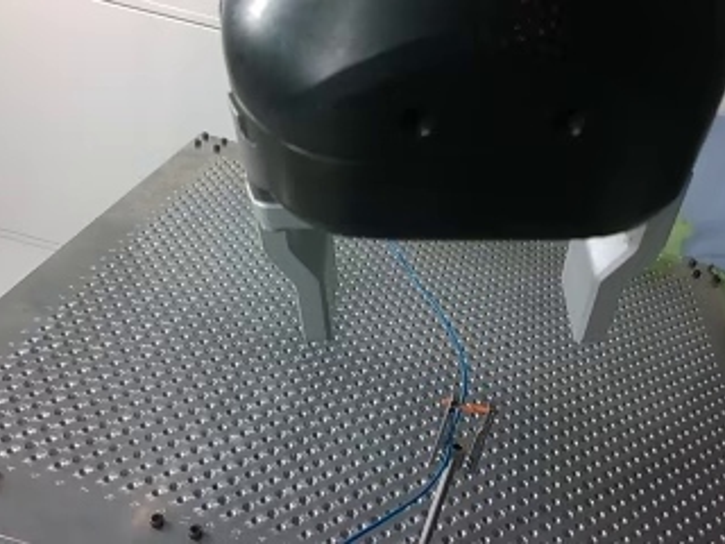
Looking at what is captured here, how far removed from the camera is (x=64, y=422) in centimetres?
58.6

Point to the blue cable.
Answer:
(454, 341)

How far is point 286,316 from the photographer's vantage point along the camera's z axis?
2.467ft

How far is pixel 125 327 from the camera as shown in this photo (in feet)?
2.28

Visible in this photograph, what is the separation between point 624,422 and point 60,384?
1.783 feet

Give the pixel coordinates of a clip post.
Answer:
(467, 411)

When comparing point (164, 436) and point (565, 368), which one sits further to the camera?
point (565, 368)

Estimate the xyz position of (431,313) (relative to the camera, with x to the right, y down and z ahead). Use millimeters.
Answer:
(81, 49, 802)

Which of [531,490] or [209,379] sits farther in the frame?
[209,379]

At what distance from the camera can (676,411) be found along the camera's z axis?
0.72 meters

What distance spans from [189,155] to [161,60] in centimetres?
61.6

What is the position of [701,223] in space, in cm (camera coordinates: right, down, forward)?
(56.2, -8.1, 112.0)

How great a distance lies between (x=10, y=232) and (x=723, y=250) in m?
1.73

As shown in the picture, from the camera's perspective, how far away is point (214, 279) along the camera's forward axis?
2.577ft

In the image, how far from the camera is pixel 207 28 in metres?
1.49

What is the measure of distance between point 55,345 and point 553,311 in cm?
55.7

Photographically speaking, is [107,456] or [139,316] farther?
[139,316]

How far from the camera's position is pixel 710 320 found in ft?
2.93

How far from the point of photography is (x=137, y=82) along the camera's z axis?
1590 millimetres
